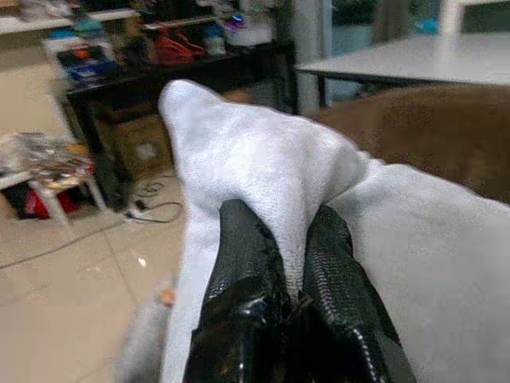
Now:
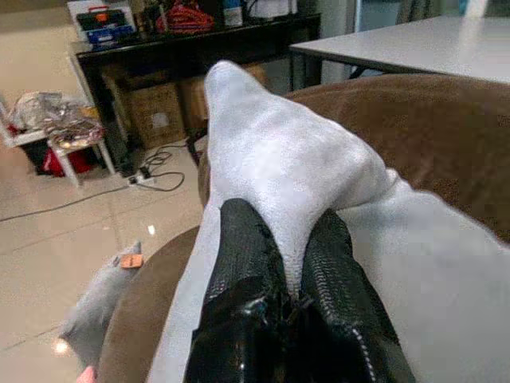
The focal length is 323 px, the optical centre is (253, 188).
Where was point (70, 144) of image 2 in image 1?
[59, 183]
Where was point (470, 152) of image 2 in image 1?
out of view
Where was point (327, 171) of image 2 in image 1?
moved
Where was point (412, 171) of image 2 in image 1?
[462, 174]
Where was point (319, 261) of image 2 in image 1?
on the gripper
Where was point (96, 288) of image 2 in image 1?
[144, 329]
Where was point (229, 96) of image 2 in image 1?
moved
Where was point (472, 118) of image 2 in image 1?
out of view
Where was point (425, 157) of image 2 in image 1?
[474, 161]
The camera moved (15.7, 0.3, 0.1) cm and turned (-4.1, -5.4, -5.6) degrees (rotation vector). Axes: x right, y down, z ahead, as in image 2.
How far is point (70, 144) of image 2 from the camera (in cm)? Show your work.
Same point in image 1: (59, 183)
Lens distortion: small
Corrected for the turn = (59, 183) rotated by (4.1, 5.4, 5.6) degrees = (100, 144)
Shift in x = 100 - 70 = 30 px
Pixels from centre = 100 - 253 = -153 px
Depth = (focal length × move right - pixels from centre × move ahead) / shift = (323 × 15.7 - (-153) × 0.1) / 30 = (5071.1 - (-15.3)) / 30 = 5086.4 / 30 = 169.5 cm
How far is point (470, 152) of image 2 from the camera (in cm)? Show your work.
Same point in image 1: out of view, so can't triangulate
Depth ≈ 43.7 cm
